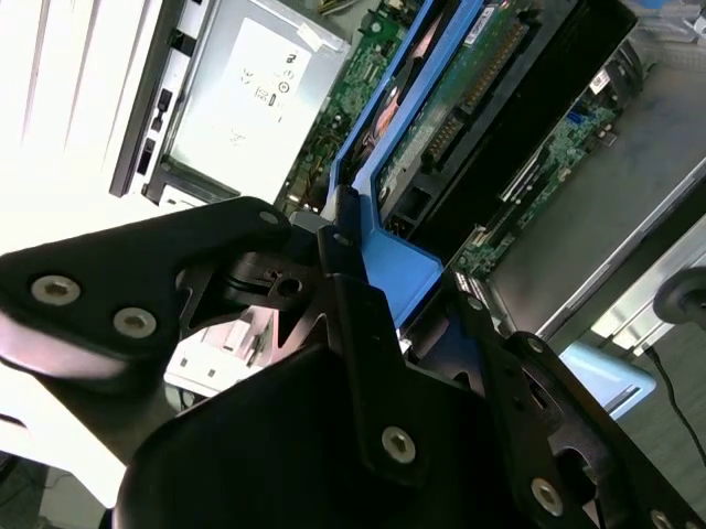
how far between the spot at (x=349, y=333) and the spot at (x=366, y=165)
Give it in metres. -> Somewhere around 0.109 m.
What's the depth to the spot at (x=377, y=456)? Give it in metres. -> The depth is 0.062 m.
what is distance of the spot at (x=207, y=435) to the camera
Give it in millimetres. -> That's 61 mm.
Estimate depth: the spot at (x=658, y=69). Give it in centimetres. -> It's about 38.7 cm away.
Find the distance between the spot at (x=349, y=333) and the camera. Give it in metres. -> Approximately 0.082 m.
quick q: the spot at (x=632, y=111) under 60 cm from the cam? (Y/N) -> Y
